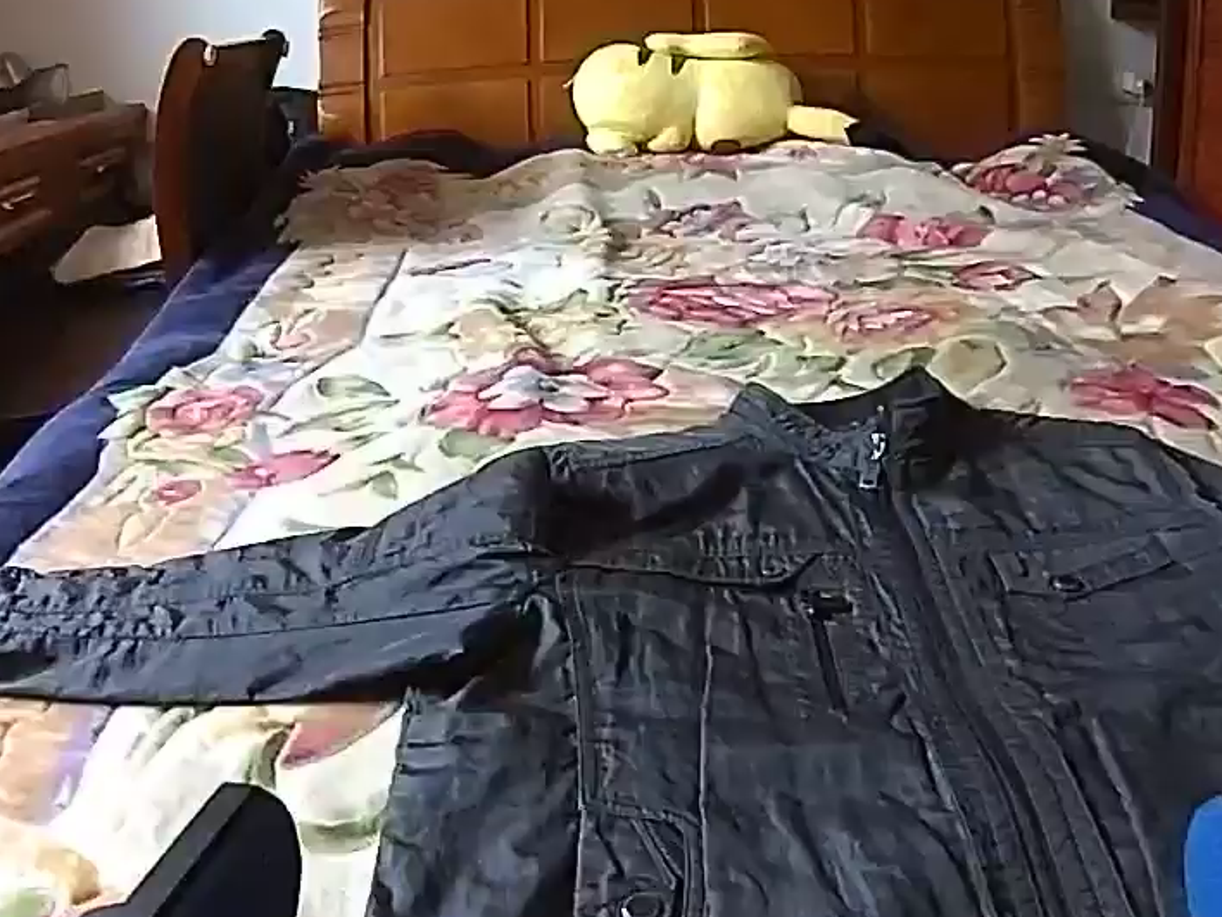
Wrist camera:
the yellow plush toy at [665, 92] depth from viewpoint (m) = 1.626
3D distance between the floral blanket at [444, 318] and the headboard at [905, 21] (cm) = 121.1
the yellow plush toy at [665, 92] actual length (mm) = 369
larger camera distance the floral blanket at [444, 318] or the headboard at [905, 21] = headboard
